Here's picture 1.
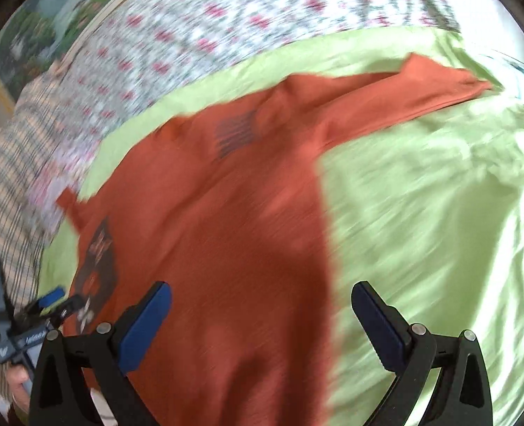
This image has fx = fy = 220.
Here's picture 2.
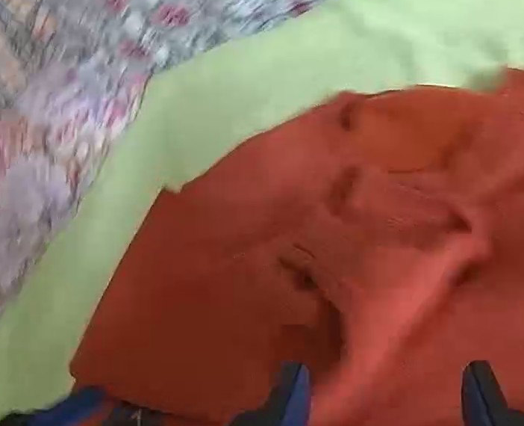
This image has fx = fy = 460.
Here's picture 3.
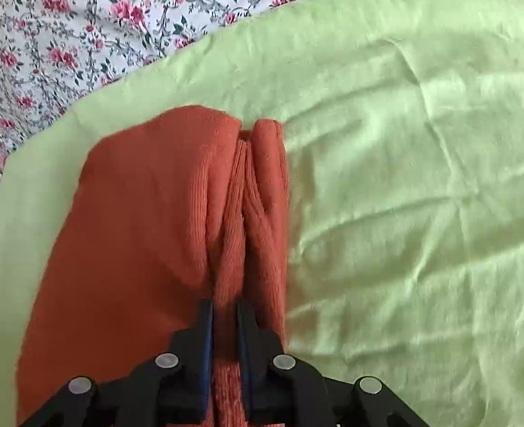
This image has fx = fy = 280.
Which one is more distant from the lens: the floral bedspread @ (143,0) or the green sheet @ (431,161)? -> The floral bedspread.
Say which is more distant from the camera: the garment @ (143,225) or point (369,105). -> Point (369,105).
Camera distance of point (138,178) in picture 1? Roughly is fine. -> 37 centimeters.
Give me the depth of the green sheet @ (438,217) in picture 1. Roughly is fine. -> 13 centimeters.
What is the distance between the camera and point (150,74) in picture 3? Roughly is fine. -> 32 centimeters.
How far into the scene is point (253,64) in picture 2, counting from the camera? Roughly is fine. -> 53 centimeters.
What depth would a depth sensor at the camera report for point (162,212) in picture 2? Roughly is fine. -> 44 centimeters.
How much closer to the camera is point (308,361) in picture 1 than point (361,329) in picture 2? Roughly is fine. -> 8 centimeters.
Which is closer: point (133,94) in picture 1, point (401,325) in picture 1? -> Point (401,325) in picture 1.
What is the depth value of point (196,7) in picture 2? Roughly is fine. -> 55 centimeters.
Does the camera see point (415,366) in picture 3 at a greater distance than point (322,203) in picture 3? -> Nope.
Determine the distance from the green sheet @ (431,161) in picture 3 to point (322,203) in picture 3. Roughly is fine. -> 7 centimeters.
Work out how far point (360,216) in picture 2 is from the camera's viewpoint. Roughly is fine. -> 27 centimeters.
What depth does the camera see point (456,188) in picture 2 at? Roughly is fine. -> 25 centimeters.
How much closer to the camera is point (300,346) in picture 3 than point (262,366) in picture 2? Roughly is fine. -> 12 centimeters.
